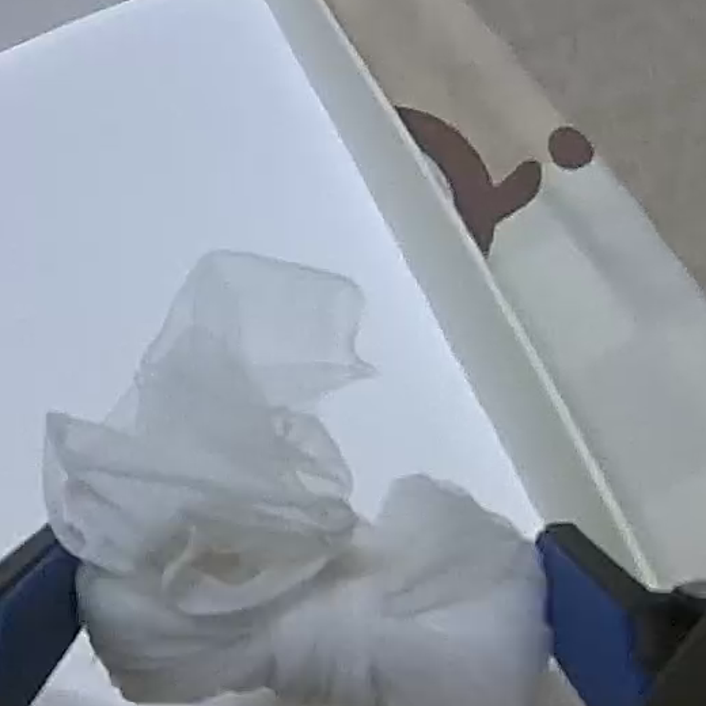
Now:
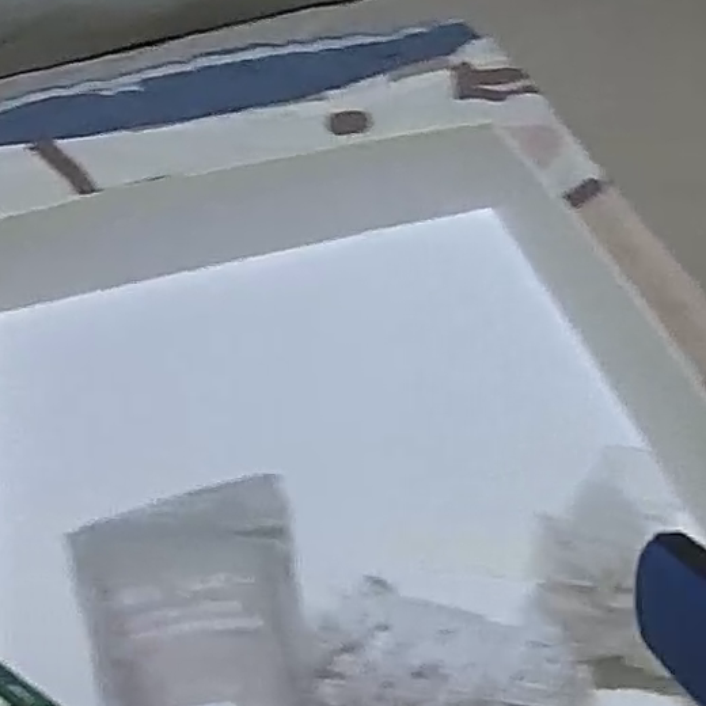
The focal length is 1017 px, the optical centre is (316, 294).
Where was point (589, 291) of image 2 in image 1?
[333, 62]
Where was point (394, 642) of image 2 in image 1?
out of view
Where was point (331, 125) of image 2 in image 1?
out of view
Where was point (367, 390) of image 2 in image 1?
[51, 239]
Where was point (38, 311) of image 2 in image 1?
out of view
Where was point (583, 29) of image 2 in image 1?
out of view
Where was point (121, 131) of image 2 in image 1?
out of view
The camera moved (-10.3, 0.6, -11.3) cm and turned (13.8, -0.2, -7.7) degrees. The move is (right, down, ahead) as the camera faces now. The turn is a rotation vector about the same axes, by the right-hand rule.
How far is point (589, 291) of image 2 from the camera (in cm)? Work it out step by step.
In image 1: (333, 62)
Lens distortion: too large to triangulate
Depth ≈ 41.2 cm
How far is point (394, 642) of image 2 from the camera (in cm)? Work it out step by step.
In image 1: out of view, so can't triangulate
Depth ≈ 27.1 cm
